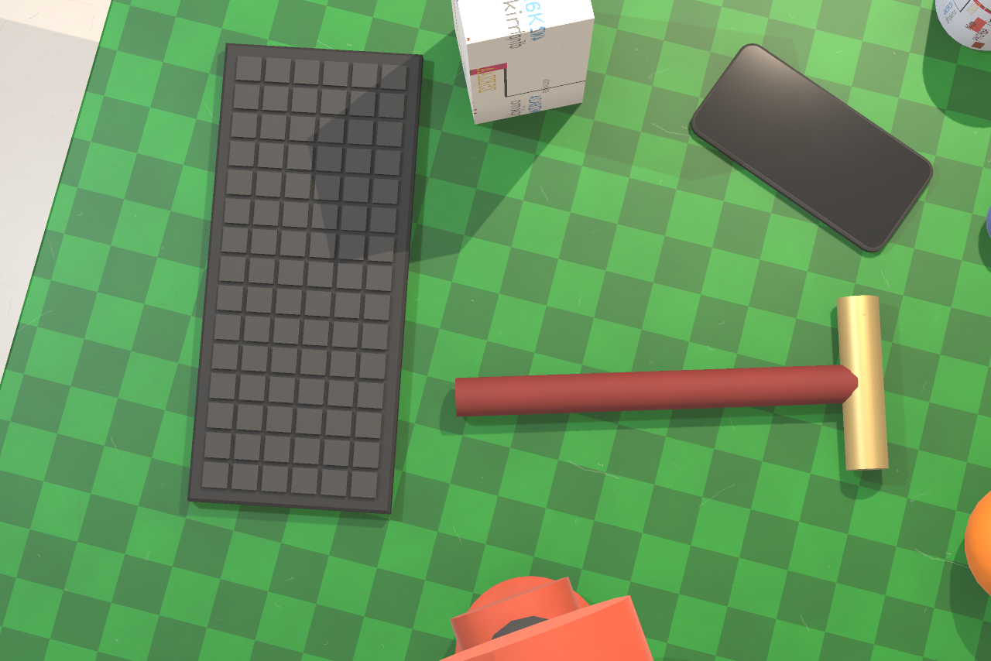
What distance separates the phone at (x=811, y=148) from the camera?
A) 1172 millimetres B) 616 millimetres

A

What's the distance to the box at (x=522, y=54) from the camera position?
A) 3272 millimetres B) 1844 millimetres C) 1040 millimetres D) 586 millimetres

C

I'd like the distance from the camera to pixel (x=225, y=187).
A) 1168 millimetres B) 10245 millimetres C) 2408 millimetres D) 4967 millimetres

A

